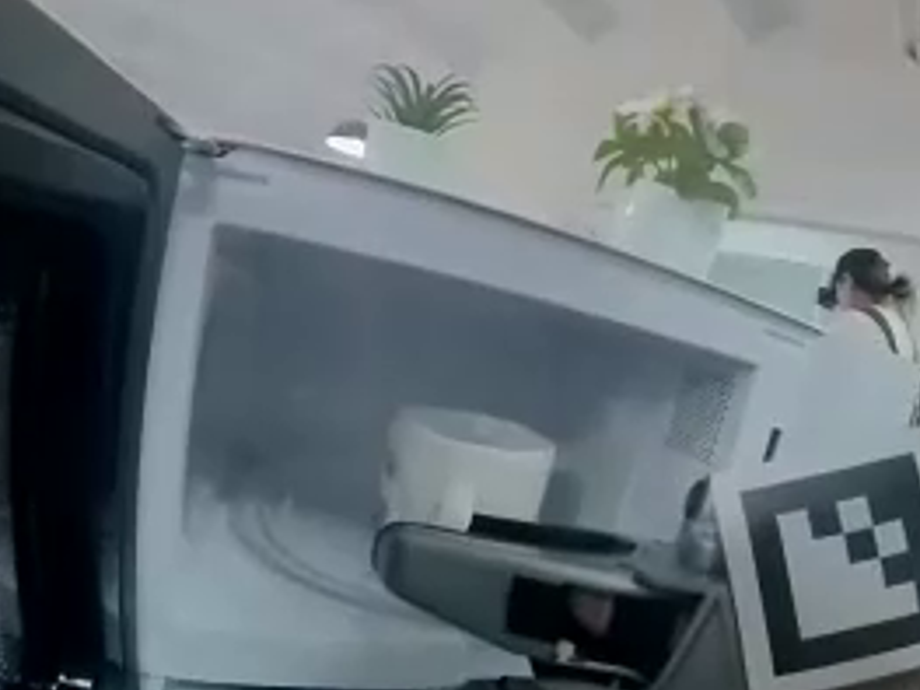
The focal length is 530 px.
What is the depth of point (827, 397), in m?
0.29
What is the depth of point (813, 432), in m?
0.29
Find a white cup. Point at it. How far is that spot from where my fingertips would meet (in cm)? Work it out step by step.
Where the fingertips would meet: pixel (524, 653), depth ~ 11.0 cm
White cup: pixel (456, 467), depth ~ 27.1 cm
Forward = object depth - fingertip depth = 27.1 - 11.0 = 16.1 cm
Right of the fingertips ~ -2.4 cm
Down from the fingertips ~ -2.3 cm
Distance = sqrt(forward**2 + right**2 + down**2) = sqrt(16.1**2 + (-2.4)**2 + (-2.3)**2) = 16.4 cm
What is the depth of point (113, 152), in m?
0.11
